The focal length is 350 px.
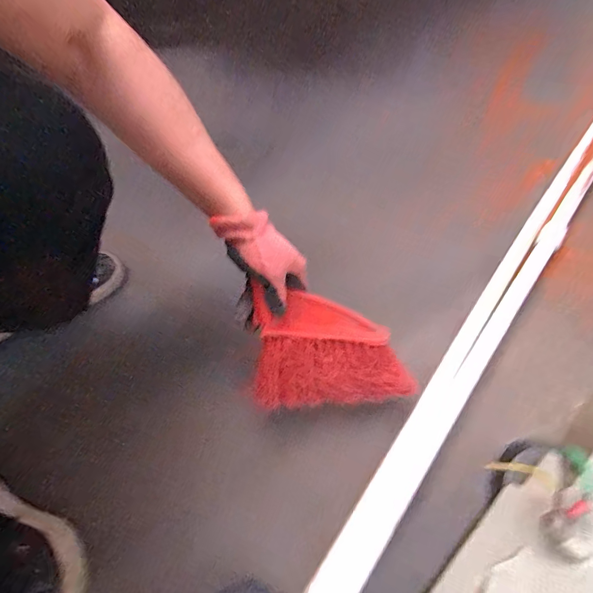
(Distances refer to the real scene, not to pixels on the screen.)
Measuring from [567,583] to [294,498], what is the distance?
0.951 ft

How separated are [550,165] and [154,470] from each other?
88.1 cm

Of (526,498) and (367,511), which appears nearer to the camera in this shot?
(526,498)

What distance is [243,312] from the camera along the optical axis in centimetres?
40.7

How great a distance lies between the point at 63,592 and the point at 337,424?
0.367m

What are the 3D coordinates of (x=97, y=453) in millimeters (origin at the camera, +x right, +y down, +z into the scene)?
(-302, 238, 532)

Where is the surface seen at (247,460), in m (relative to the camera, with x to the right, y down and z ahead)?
(-0.072, 0.242, 0.517)

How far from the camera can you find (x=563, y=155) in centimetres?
66.4

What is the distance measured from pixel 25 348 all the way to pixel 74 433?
157 mm

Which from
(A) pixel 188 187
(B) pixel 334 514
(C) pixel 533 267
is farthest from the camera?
(C) pixel 533 267

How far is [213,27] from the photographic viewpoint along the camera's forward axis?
938 millimetres

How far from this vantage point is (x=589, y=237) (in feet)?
1.919

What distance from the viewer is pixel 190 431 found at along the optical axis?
56.4 cm

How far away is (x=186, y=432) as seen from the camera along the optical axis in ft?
1.847

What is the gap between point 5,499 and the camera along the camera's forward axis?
443 millimetres

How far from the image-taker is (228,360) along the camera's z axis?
58.5 cm

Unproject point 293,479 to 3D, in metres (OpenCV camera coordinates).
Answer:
(-0.004, 0.251, 0.481)

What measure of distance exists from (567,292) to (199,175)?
0.606 metres

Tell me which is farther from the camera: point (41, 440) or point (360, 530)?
point (41, 440)

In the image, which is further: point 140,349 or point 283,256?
point 140,349

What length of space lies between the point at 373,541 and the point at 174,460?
0.307 metres

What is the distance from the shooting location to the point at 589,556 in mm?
276

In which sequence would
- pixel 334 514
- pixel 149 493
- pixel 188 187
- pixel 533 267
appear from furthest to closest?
1. pixel 533 267
2. pixel 149 493
3. pixel 334 514
4. pixel 188 187
